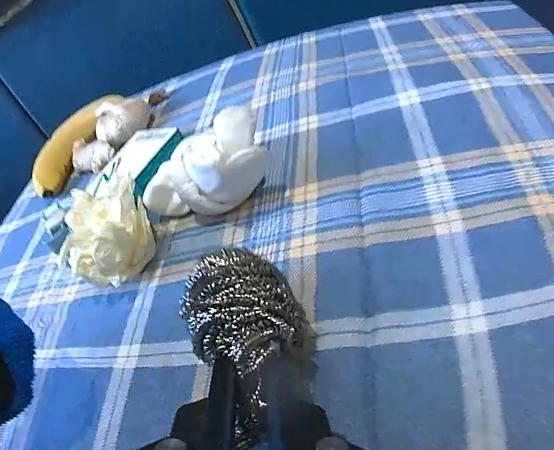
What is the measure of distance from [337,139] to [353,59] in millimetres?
110

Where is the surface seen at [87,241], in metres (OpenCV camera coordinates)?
(-0.099, 0.007, 0.193)

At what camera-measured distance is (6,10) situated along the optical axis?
0.44m

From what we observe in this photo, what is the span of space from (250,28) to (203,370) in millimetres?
570

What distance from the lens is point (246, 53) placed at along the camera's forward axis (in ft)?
1.28

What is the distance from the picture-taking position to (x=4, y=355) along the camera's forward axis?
124 millimetres

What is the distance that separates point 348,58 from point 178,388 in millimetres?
273

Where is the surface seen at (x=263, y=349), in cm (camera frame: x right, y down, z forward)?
(-0.4, 4.1, 12.7)

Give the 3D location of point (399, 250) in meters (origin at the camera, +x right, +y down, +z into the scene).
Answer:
(0.052, 0.010, 0.166)

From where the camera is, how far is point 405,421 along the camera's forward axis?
0.386 feet

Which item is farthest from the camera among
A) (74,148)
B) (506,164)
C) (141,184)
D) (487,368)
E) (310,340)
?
(74,148)

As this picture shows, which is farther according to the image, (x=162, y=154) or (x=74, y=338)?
(x=162, y=154)

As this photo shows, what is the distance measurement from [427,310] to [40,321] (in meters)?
0.23

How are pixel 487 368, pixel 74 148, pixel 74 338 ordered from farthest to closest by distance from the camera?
pixel 74 148 > pixel 74 338 > pixel 487 368

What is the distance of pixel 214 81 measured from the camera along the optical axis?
36.5cm

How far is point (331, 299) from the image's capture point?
162 millimetres

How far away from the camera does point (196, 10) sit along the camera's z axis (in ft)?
1.79

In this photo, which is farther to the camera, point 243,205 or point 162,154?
point 162,154

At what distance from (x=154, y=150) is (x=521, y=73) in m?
0.26

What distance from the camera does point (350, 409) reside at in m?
0.13

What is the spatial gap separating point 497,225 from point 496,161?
0.04 meters

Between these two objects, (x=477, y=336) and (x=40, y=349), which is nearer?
(x=477, y=336)

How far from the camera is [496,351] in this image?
122 mm
